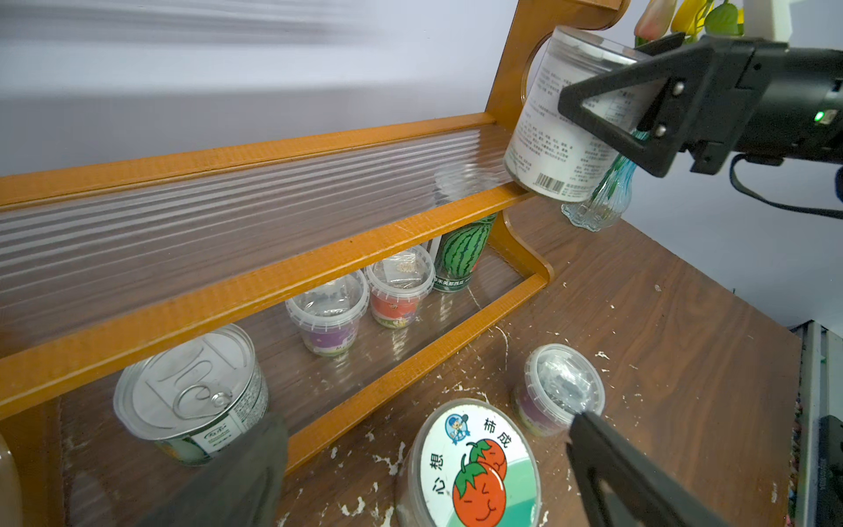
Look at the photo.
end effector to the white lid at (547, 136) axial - 175 mm.
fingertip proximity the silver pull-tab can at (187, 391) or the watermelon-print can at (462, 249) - The silver pull-tab can.
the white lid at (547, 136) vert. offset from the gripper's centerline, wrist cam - 65 mm up.
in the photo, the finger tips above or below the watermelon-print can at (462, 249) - Below.
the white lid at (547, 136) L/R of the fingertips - Right.
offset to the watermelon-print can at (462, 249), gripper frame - 41 mm right, 45 mm down, 224 mm forward.
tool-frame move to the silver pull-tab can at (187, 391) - 152 mm left, 68 mm down, 71 mm forward.
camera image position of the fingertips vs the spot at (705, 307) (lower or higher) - Lower.
